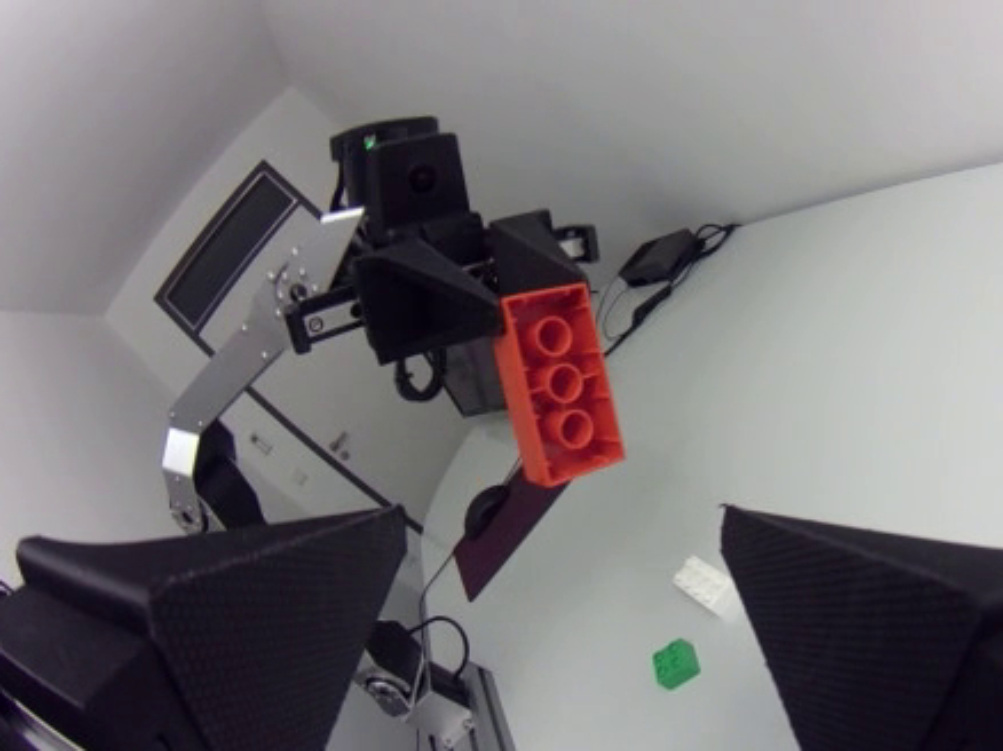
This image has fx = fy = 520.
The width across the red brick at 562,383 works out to 0.04 metres.
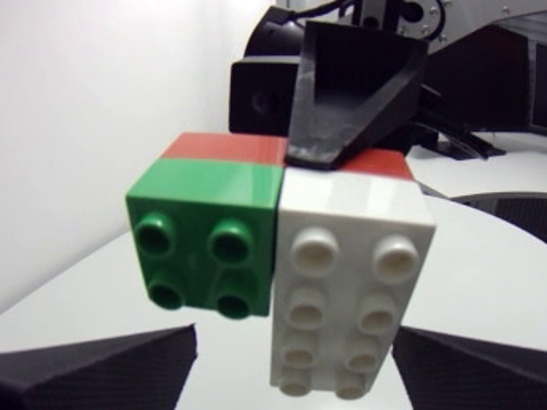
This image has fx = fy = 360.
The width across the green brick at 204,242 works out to 0.03 metres.
